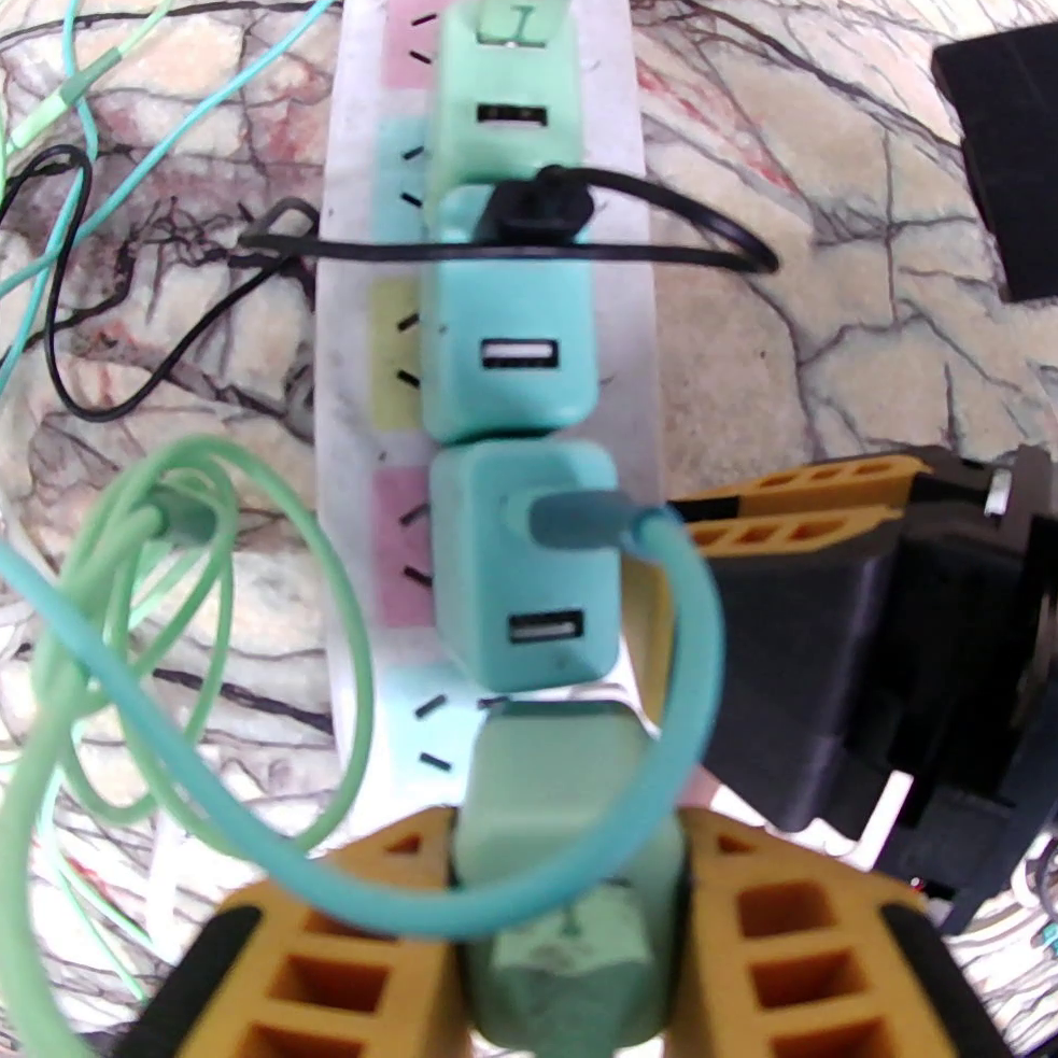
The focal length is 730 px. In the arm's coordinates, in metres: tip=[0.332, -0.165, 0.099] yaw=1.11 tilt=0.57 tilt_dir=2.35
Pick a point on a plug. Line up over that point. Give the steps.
Plug: at (562, 775)
Spot straight below the gripper: (531, 817)
Error right in the image: about 0.000 m
Error up in the image: about 0.013 m
Image right, in the arm's axes = (cos(yaw), sin(yaw)) = (cos(1.11), sin(1.11)) = (0.445, 0.896)
Image up, in the arm's axes = (-sin(yaw), cos(yaw)) = (-0.896, 0.445)
Move = error right * image right + error up * image up = 0.000 * (0.445, 0.896) + 0.013 * (-0.896, 0.445) = (-0.012, 0.006) m
Target = tip + move = (0.332, -0.165) + (-0.012, 0.006) = (0.320, -0.159) m
Length of the move = sqrt((-0.012)^2 + 0.006^2) = 0.013 m
Lined up to begin with (within 0.02 m)? 0.013 < 0.02, so yes
